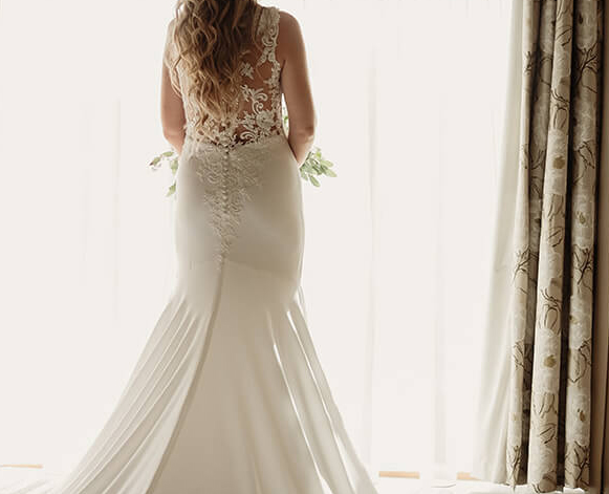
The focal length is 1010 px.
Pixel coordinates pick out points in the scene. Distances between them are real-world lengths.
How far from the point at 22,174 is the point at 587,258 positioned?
6.98 ft

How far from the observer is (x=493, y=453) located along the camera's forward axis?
12.6 feet

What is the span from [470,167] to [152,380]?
1708mm

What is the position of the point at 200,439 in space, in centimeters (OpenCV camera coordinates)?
(-26, 49, 256)

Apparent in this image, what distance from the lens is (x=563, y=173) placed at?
3.67 metres

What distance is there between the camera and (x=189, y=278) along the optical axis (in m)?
2.75

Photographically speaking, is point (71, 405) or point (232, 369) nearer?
point (232, 369)

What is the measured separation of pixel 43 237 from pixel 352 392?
1.33 meters

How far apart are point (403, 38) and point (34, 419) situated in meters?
2.04

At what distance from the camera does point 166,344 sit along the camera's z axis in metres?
2.72

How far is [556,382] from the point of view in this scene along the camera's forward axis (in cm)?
372

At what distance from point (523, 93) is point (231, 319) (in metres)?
1.59

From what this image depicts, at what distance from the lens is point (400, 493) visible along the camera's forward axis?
151 inches

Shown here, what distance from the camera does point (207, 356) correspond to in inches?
104

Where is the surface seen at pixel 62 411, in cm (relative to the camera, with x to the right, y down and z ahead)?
(-94, 64, 389)

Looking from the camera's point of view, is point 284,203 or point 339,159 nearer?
point 284,203

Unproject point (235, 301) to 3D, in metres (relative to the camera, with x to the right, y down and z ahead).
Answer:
(-0.19, 0.14, 2.69)

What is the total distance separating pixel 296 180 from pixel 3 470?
1.88 meters

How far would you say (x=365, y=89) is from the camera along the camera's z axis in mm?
3824

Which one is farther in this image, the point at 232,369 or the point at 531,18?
the point at 531,18

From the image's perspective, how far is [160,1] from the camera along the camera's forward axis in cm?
380
